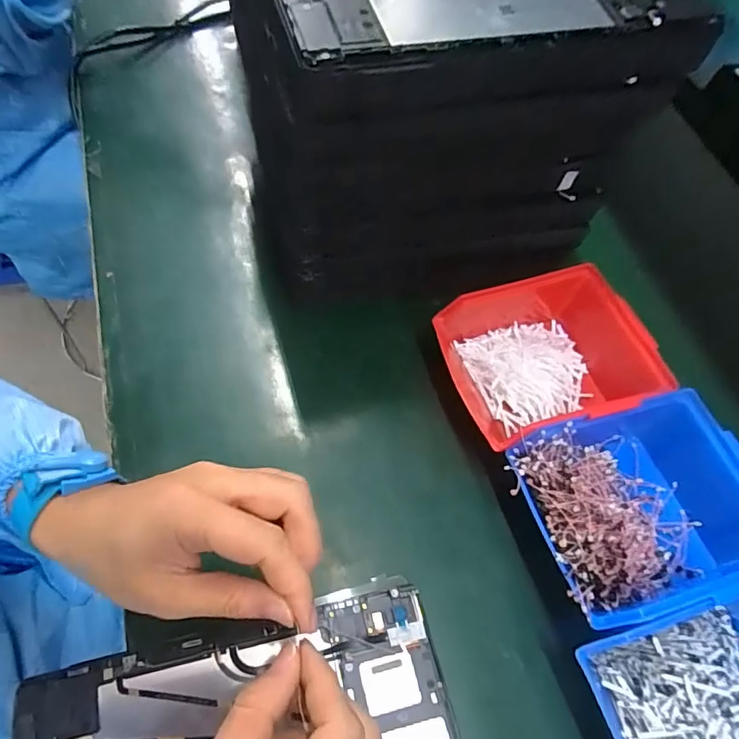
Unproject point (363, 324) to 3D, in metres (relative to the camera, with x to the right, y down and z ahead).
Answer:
(-0.006, -0.034, 0.416)

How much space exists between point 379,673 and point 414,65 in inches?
13.09

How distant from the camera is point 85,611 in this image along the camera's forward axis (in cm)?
40.2

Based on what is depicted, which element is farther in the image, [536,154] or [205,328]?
[205,328]

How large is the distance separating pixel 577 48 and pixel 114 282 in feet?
1.211

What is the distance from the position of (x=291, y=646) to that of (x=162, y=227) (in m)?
0.400

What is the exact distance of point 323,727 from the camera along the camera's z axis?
0.175 meters

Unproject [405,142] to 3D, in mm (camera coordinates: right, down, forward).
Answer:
(19, -127, 299)

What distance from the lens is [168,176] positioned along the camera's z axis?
51.0 cm

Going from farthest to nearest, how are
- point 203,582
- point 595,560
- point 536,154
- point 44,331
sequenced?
1. point 44,331
2. point 536,154
3. point 595,560
4. point 203,582

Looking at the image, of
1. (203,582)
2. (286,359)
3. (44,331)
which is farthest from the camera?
(44,331)

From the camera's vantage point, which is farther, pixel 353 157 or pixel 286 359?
pixel 286 359

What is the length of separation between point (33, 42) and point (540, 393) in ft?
1.961

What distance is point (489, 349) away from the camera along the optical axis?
416 mm

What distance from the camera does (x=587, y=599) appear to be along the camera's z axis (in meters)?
0.290

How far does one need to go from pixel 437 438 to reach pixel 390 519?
0.074 metres

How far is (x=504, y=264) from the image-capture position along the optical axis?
16.91 inches

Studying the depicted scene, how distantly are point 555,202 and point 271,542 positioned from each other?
0.323m

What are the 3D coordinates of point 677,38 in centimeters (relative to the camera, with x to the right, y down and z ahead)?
(16.6, -17.6, 30.0)

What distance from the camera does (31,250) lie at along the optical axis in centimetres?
75.5

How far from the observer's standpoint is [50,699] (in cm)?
24.9

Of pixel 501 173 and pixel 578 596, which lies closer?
pixel 578 596

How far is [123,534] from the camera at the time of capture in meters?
0.211
